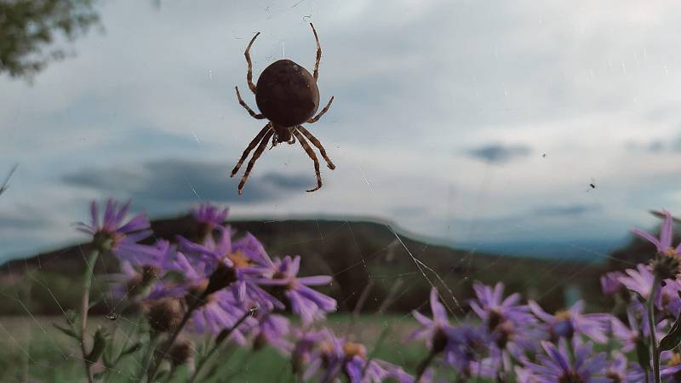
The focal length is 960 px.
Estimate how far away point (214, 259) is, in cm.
11.9
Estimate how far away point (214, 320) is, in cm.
12.7
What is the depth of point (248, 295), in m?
0.120
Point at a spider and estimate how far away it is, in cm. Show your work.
Location: (283, 110)
Opposite edges: (239, 193), (311, 23)
Size in the image = √((311 - 239)² + (193 - 23)²) = 185 px
Physical size ≈ 3.1 cm
Distance from the camera = focal length × physical size / size in the image = 960 × 3.1 / 185 = 16.1 cm
